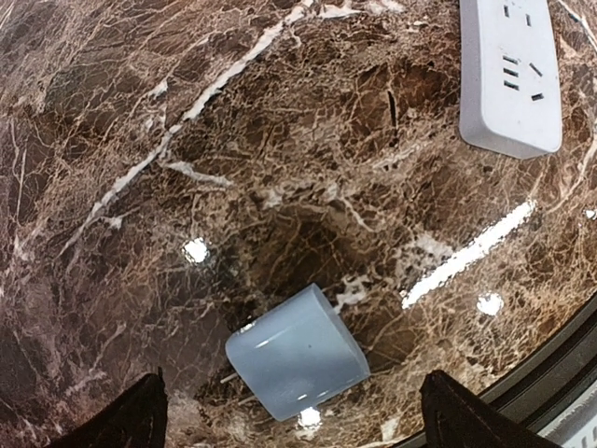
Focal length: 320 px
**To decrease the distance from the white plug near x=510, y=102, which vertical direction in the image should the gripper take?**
up

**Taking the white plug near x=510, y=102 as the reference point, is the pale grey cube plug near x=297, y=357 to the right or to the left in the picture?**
left

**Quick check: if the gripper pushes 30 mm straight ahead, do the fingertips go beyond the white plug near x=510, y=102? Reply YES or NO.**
NO

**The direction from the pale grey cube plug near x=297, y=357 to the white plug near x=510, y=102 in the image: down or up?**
up

